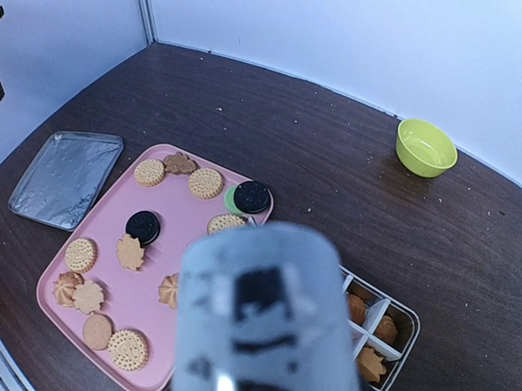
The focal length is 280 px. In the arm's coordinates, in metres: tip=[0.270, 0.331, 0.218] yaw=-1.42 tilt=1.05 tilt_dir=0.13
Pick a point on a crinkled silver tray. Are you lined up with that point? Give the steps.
Crinkled silver tray: pixel (59, 187)
Where the gripper would land if it went straight down: (264, 359)
Gap right in the picture ≈ -0.336 m
Gap up in the picture ≈ 0.218 m
Picture right, in the arm's axes = (cos(yaw), sin(yaw)) = (cos(-1.42), sin(-1.42)) = (0.150, -0.989)
Picture up, in the arm's axes = (-sin(yaw), cos(yaw)) = (0.989, 0.150)
Move = gap right × picture right + gap up × picture up = -0.336 × (0.150, -0.989) + 0.218 × (0.989, 0.150) = (0.165, 0.365) m
Goal = tip + move = (0.270, 0.331) + (0.165, 0.365) = (0.435, 0.696) m
Distance to move = √(0.165² + 0.365²) = 0.401 m
Lined up (within 0.02 m)? 0.401 ≥ 0.02, so no
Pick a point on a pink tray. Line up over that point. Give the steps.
Pink tray: pixel (133, 307)
Where the gripper would land if it went straight down: (264, 359)
Gap right in the picture ≈ -0.151 m
Gap up in the picture ≈ 0.048 m
Picture right, in the arm's axes = (cos(yaw), sin(yaw)) = (cos(-1.42), sin(-1.42)) = (0.150, -0.989)
Picture up, in the arm's axes = (-sin(yaw), cos(yaw)) = (0.989, 0.150)
Move = gap right × picture right + gap up × picture up = -0.151 × (0.150, -0.989) + 0.048 × (0.989, 0.150) = (0.025, 0.157) m
Goal = tip + move = (0.270, 0.331) + (0.025, 0.157) = (0.295, 0.488) m
Distance to move = √(0.025² + 0.157²) = 0.159 m
Lined up before moving (within 0.02 m)? 0.159 ≥ 0.02, so no
